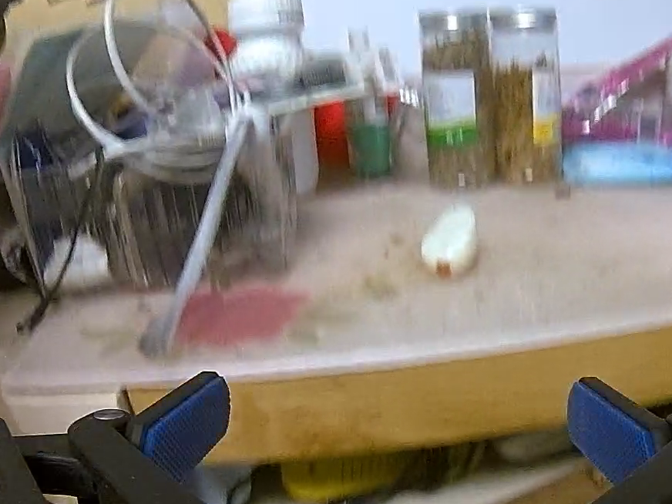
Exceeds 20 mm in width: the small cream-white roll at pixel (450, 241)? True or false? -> True
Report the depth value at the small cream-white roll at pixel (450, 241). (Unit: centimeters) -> 31.8 cm
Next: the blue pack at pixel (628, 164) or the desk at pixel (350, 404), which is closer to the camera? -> The desk
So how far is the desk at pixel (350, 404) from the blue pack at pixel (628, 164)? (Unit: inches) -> 13.2 in
